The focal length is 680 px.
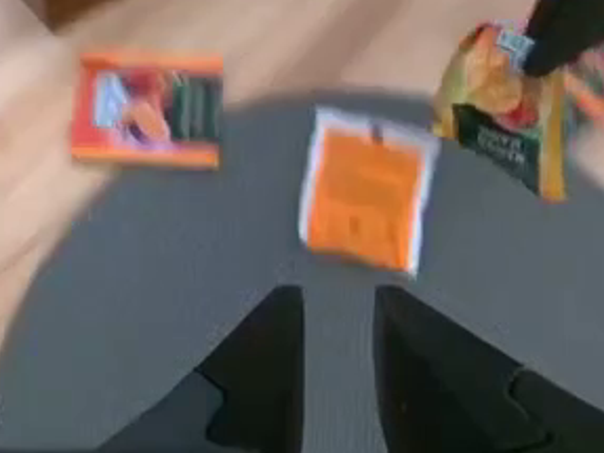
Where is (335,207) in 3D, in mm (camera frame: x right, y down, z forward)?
(17, -10, 353)

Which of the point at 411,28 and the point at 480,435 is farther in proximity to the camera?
the point at 411,28

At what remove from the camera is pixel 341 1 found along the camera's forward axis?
408 mm

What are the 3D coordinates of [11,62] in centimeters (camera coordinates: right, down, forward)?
(-15.4, -8.7, 35.3)

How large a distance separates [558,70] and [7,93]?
0.872 feet

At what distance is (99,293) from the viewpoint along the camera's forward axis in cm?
32.0

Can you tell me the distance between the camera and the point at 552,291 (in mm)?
366

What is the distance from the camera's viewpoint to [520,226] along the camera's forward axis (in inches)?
14.80

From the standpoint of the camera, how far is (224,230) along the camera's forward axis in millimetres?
342

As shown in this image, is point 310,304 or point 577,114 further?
point 577,114

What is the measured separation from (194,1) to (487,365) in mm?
353

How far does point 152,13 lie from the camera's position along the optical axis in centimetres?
38.0

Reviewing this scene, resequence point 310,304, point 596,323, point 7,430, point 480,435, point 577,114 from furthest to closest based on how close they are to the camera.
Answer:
point 577,114
point 596,323
point 310,304
point 7,430
point 480,435

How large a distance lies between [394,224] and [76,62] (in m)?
0.191

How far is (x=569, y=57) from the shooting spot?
249 millimetres

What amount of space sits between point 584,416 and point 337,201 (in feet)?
0.952

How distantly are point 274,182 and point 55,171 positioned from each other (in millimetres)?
111

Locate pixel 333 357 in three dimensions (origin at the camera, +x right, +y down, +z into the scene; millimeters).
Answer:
(15, 62, 331)

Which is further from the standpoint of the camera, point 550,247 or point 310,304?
point 550,247

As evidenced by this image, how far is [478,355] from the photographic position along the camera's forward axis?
0.080m

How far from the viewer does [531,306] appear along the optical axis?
361 mm

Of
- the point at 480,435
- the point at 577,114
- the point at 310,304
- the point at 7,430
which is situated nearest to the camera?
the point at 480,435

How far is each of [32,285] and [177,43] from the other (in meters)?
0.154
